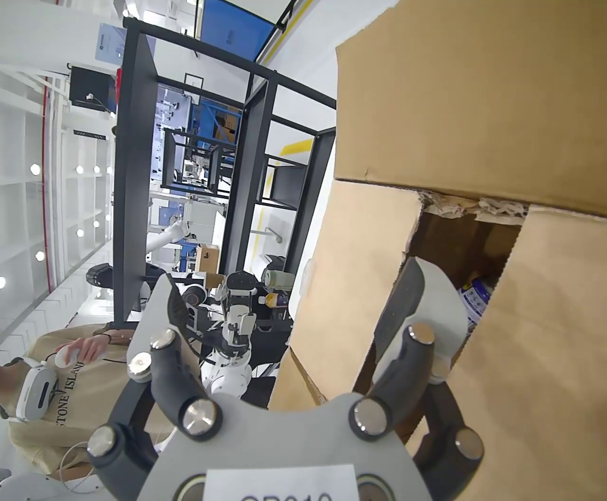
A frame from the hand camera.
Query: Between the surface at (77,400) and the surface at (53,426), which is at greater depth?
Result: The surface at (77,400).
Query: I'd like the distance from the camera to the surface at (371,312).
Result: About 20.3 centimeters.
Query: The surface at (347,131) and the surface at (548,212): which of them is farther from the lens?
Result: The surface at (347,131).
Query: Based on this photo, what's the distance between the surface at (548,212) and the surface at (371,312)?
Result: About 13.9 centimeters.
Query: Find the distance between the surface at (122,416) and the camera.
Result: About 7.0 centimeters.
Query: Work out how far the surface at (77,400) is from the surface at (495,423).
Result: About 101.1 centimeters.
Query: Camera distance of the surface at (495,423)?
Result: About 10.6 centimeters.
